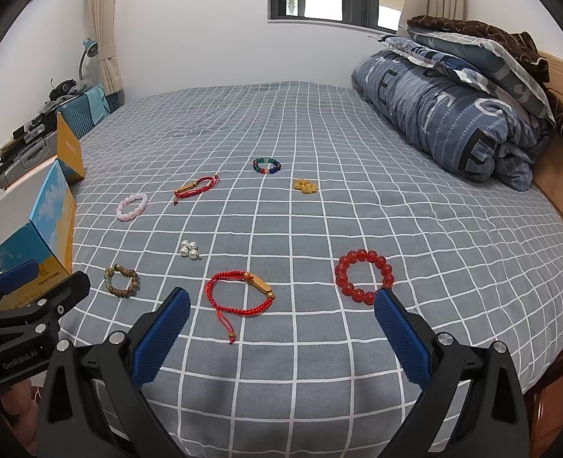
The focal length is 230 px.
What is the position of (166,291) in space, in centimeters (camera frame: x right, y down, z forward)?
(-12.8, 7.0, 22.3)

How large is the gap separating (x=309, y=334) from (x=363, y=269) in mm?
106

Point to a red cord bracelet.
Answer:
[242, 291]

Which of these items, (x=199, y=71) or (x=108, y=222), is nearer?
(x=108, y=222)

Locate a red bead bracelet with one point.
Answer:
(364, 277)

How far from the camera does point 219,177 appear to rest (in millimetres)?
409

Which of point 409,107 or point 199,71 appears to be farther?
point 199,71

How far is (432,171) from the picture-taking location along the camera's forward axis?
1.488ft

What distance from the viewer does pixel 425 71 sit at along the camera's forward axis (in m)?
0.49

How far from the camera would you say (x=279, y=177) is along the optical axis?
15.98 inches

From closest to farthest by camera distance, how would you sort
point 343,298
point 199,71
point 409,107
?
point 343,298
point 409,107
point 199,71

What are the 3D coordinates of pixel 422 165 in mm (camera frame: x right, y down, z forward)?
(366, -166, 492)

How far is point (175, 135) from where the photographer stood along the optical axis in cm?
64.5

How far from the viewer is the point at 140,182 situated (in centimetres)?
41.0

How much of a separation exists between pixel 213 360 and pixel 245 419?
0.202 feet

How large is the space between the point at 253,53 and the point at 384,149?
0.91 meters

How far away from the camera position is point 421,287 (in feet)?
0.75

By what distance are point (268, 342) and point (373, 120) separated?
2.883 feet

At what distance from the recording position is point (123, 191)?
1.254 ft
